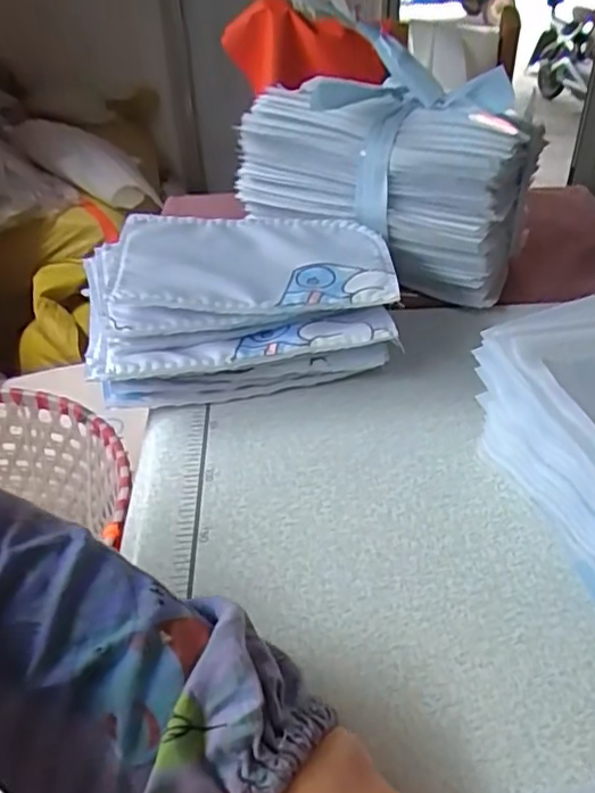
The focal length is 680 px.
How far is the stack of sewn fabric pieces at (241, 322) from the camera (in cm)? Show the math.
Endpoints: (88, 294), (399, 294)
True span ≈ 24.6 cm
Span in pixels = 399 − 88 = 311 px
Distance = focal length × true span / span in pixels = 680 × 24.6 / 311 = 53.8 cm
